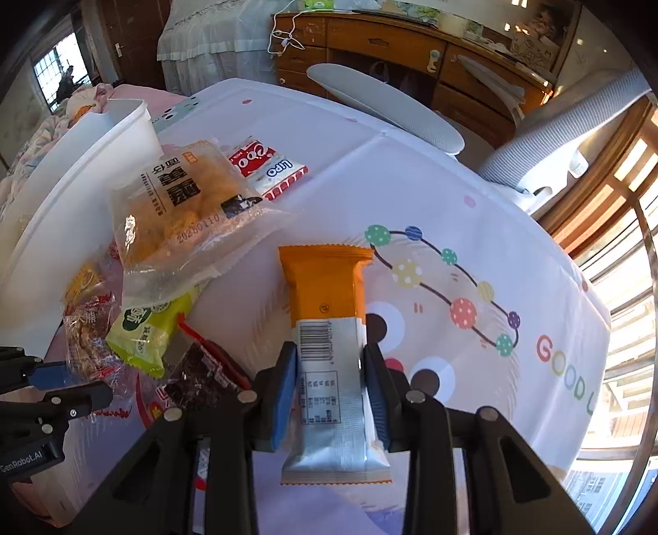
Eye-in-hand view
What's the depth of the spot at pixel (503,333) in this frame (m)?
0.14 metres or so.
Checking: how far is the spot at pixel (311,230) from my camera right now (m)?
The camera is 0.17 metres from the spot at pixel (311,230).
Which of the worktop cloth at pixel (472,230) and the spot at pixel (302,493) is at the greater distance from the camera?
The worktop cloth at pixel (472,230) is the farther one.
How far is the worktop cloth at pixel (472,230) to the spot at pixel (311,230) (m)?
Estimated: 0.12 metres.
